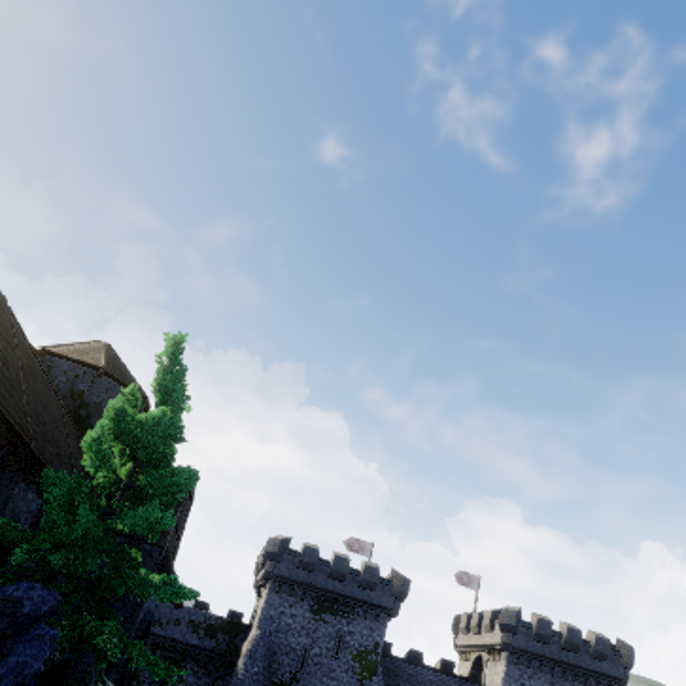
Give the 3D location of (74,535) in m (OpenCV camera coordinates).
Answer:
(-5.17, 3.77, 11.14)

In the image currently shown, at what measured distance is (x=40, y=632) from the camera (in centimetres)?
901

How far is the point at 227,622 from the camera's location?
1779 inches

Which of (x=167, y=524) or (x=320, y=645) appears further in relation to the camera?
(x=320, y=645)

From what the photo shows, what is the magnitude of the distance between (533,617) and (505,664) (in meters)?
4.49

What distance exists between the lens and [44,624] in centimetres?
915

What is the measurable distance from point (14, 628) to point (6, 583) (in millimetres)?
2366

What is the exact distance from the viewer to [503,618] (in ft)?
154

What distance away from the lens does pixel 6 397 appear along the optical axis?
12004 millimetres

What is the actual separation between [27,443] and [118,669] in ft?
35.3

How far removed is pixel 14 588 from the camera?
31.6ft

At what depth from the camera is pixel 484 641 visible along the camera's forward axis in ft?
162

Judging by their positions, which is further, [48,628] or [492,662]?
[492,662]

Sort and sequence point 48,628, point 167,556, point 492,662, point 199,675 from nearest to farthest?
point 48,628, point 167,556, point 199,675, point 492,662

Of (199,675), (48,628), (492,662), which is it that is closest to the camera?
(48,628)

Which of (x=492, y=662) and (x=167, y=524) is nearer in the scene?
(x=167, y=524)

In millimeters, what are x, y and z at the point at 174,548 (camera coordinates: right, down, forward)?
(-7501, 9297, 25791)

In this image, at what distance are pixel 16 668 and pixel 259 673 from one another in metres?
38.1

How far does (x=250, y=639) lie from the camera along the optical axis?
4257 cm

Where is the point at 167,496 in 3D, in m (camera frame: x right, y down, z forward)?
(-4.01, 3.56, 13.32)

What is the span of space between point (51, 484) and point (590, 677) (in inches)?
1954

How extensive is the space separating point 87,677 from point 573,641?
4720 centimetres

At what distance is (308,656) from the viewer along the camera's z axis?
4292 centimetres
